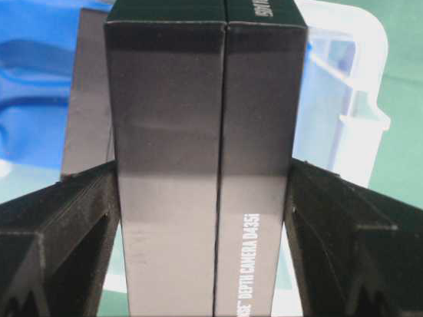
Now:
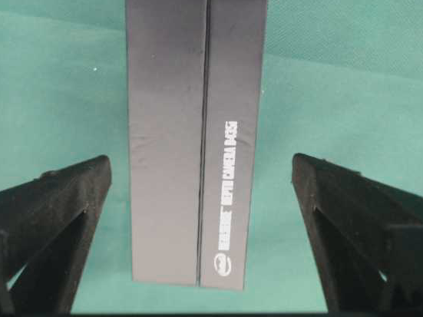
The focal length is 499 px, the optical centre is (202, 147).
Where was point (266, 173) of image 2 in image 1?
out of view
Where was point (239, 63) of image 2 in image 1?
out of view
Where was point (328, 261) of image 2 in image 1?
on the gripper
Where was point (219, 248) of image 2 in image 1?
out of view
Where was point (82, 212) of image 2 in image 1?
on the gripper
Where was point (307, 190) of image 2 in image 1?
on the gripper
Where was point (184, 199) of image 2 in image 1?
out of view
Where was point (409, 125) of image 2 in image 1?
out of view
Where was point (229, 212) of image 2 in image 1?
out of view
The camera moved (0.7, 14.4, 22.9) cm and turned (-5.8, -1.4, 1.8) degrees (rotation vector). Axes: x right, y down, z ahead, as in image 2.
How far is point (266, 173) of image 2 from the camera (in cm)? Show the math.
In image 1: out of view, so can't triangulate
Estimated depth ~ 30.5 cm
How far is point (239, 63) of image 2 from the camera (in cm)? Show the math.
In image 1: out of view, so can't triangulate
Estimated depth ~ 18.8 cm
